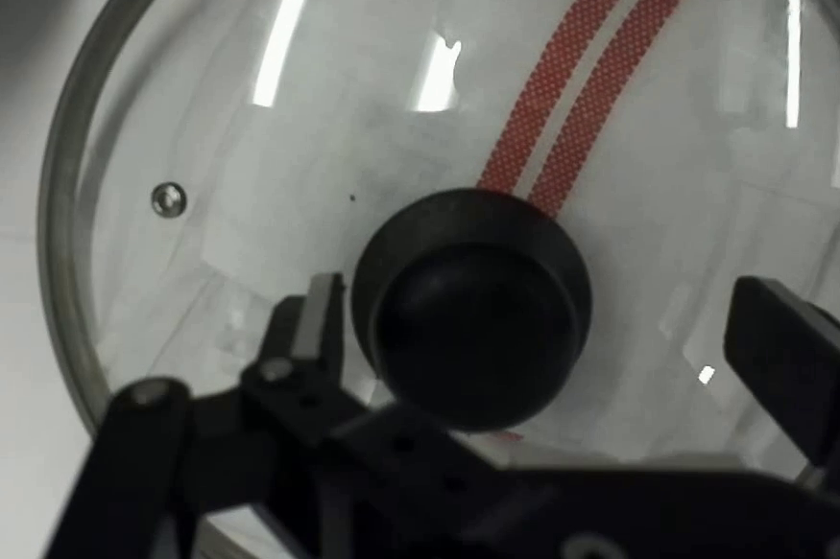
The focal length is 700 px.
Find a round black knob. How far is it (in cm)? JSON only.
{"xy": [469, 279], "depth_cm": 17.2}
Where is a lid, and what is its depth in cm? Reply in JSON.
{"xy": [585, 42], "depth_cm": 20.4}
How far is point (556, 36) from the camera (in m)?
0.20
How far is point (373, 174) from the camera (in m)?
0.21
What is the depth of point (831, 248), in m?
0.22
